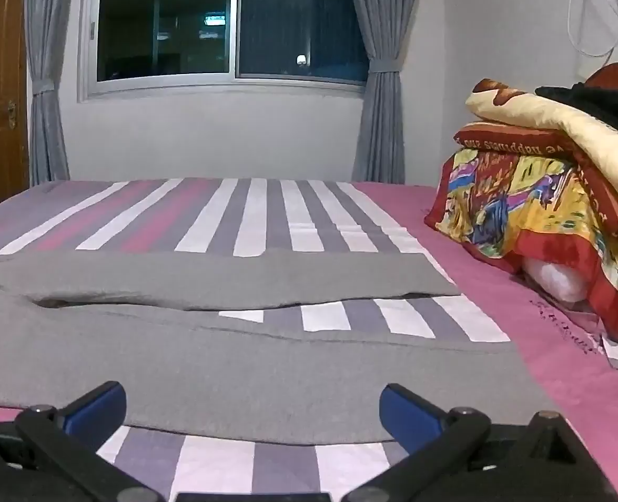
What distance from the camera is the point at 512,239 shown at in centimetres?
68.4

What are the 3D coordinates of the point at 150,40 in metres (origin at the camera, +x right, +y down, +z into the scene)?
(-0.842, -1.230, 1.879)

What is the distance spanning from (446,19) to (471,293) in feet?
6.761

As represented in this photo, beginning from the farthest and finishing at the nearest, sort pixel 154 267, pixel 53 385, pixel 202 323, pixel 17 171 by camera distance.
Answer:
pixel 17 171 → pixel 154 267 → pixel 202 323 → pixel 53 385

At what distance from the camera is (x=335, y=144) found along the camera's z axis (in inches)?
85.19

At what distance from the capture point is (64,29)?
65.09 inches

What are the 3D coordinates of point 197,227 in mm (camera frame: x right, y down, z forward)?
(-230, -51, 798)

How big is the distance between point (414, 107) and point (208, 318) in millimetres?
2041

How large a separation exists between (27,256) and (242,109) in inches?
64.99

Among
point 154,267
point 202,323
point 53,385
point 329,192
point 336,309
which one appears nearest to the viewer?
point 53,385

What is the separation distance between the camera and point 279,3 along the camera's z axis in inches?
75.56

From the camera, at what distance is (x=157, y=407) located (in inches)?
11.75

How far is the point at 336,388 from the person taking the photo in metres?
0.351

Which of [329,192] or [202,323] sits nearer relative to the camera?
[202,323]

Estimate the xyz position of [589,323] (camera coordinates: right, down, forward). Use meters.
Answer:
(0.470, 0.100, 0.523)

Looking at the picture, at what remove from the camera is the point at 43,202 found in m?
1.005

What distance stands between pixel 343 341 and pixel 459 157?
2.492 feet

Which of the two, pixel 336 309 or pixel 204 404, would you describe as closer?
pixel 204 404

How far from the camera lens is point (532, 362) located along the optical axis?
1.364 feet

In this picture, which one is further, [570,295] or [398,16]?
[398,16]

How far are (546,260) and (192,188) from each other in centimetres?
102.8

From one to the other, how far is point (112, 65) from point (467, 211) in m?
2.020

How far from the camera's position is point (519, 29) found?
52.17 inches
